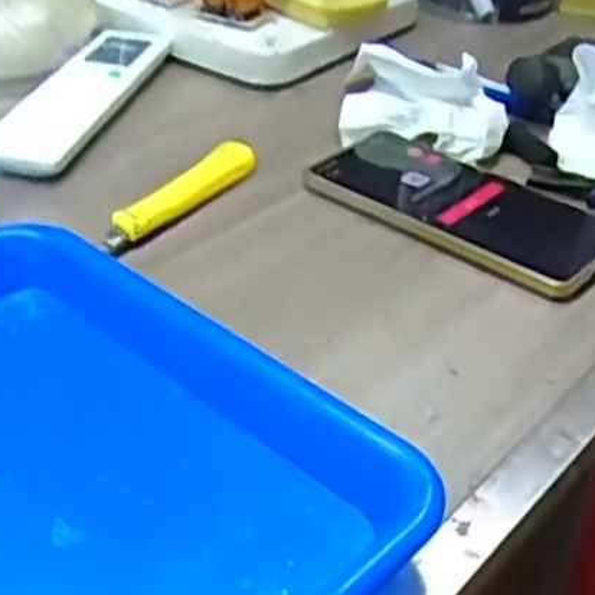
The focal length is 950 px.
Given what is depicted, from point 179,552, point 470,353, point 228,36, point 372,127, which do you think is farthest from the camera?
point 228,36

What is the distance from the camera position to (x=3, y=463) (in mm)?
353

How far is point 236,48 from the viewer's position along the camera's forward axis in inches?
24.87

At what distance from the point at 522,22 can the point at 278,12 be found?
214 millimetres

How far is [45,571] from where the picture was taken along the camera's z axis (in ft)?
1.025

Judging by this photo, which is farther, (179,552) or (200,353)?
(200,353)

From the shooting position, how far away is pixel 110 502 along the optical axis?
339mm

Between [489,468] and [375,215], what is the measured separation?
177 millimetres

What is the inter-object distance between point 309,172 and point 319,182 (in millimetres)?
11

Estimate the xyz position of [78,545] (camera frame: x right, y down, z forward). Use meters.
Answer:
(-0.074, 0.084, 0.322)

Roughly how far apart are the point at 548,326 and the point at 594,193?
12.5 centimetres

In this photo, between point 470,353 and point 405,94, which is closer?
point 470,353

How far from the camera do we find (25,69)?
2.010 feet

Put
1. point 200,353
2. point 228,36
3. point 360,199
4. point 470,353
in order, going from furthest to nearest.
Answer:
point 228,36
point 360,199
point 470,353
point 200,353

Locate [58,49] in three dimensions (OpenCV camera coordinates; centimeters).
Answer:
(-15.5, -16.0, 62.7)

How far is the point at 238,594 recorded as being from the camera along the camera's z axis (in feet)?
1.012

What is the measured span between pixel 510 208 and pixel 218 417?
8.58 inches

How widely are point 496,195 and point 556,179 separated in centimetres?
5.1

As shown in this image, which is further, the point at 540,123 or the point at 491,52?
the point at 491,52

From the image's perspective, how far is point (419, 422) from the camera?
37.9cm

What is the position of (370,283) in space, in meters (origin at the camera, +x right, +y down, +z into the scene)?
(0.035, -0.007, 0.456)

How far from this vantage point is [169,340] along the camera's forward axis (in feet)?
1.271

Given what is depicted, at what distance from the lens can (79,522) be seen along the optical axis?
0.331 metres
